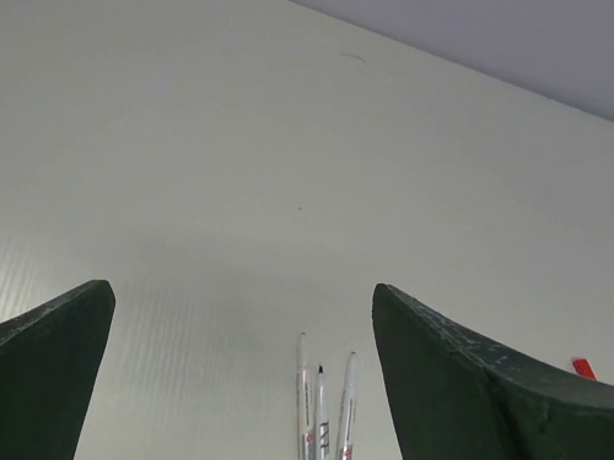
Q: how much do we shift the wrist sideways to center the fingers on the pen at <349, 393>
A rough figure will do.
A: right: 68 millimetres
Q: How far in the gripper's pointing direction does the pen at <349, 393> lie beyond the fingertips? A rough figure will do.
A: 66 millimetres
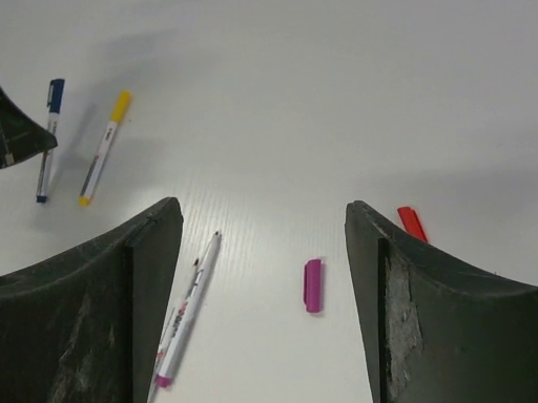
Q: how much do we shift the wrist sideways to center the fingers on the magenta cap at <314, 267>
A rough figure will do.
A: right: 32 millimetres
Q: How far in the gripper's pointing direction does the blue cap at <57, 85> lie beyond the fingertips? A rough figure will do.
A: 286 millimetres
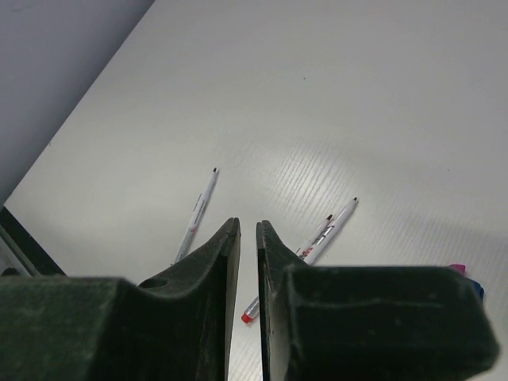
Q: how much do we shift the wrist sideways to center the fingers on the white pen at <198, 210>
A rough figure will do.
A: left: 72 millimetres
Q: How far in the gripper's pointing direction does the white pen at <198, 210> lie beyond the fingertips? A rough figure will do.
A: 140 millimetres
